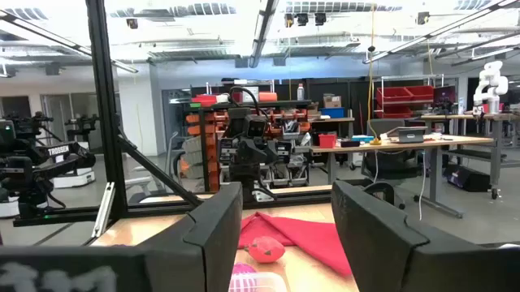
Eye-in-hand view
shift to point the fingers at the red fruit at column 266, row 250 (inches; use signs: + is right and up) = -0.1, -11.3
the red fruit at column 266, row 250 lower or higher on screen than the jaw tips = lower
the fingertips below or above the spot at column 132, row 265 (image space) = above
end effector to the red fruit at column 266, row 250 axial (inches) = 11.0
